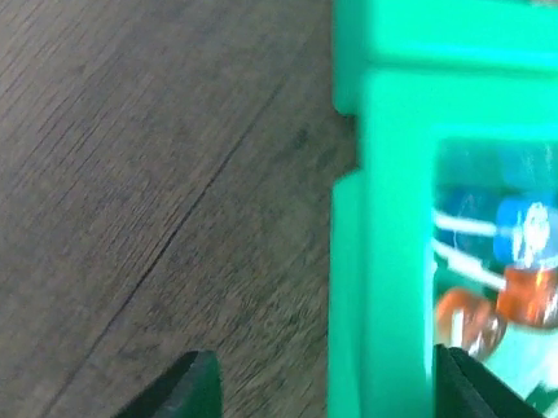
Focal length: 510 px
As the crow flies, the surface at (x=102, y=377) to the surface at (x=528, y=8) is 13.5 cm.
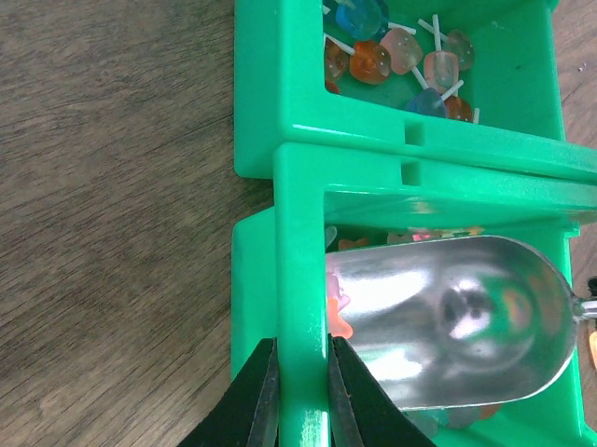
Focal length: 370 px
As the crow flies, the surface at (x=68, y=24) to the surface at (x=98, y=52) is 1.3 cm.
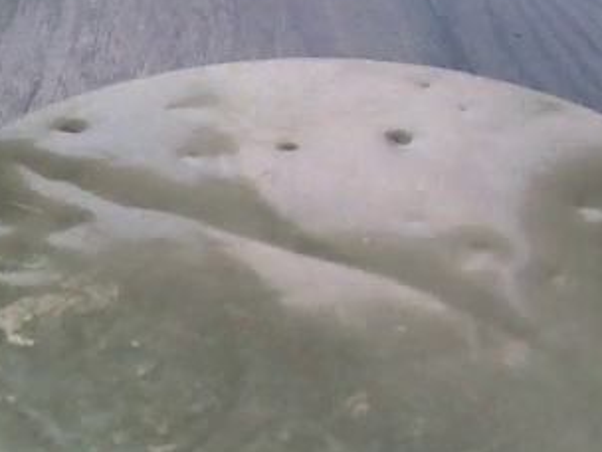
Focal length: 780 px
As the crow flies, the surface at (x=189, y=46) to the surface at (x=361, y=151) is 20.0 cm.
